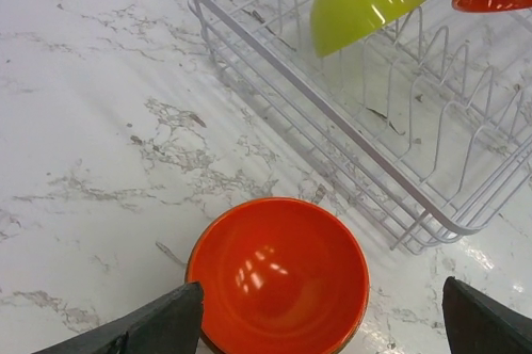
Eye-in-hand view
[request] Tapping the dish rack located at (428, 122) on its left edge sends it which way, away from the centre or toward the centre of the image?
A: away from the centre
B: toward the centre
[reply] A: away from the centre
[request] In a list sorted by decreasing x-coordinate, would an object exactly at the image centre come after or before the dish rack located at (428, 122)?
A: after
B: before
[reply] A: after
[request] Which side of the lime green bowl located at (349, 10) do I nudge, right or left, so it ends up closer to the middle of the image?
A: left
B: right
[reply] B: right
